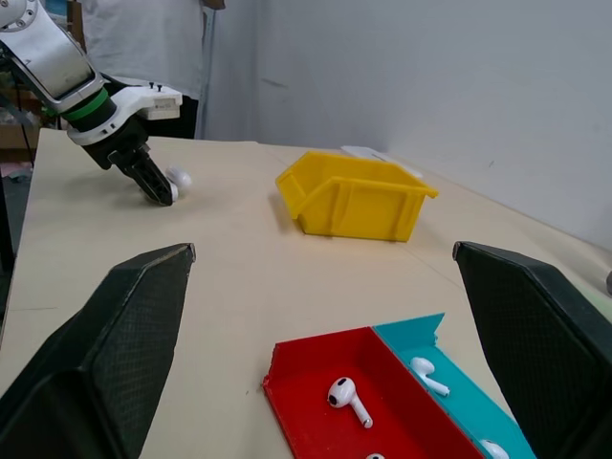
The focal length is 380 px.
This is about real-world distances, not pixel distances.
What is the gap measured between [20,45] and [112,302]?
0.368 meters

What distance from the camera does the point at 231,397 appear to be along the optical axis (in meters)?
0.227

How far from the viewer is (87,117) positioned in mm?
364

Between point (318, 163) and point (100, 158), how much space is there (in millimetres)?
265

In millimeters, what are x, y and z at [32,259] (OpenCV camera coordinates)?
(-221, 25, 306)

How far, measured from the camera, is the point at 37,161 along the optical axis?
1.599ft

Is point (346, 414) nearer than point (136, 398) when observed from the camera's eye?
No

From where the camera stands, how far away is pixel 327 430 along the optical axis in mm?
216

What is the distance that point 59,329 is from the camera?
6.2 centimetres

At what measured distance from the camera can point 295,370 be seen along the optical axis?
240 millimetres

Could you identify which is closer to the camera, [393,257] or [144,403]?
[144,403]

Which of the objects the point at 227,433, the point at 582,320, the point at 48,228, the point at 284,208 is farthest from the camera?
the point at 284,208

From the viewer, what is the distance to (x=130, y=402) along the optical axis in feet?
0.211

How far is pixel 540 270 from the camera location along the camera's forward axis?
0.236ft

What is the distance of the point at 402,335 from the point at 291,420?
105 millimetres

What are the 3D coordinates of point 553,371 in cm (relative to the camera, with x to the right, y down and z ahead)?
(4.3, 2.4, 6.4)

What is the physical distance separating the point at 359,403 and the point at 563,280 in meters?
0.188

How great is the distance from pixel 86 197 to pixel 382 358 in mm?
362

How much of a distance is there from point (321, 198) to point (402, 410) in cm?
24.9

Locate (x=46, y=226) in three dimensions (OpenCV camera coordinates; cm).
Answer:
(-24.1, -0.3, 35.3)

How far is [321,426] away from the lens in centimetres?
21.7

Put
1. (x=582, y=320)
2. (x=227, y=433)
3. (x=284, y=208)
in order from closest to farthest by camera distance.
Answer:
(x=582, y=320), (x=227, y=433), (x=284, y=208)

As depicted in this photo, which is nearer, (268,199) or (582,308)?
(582,308)
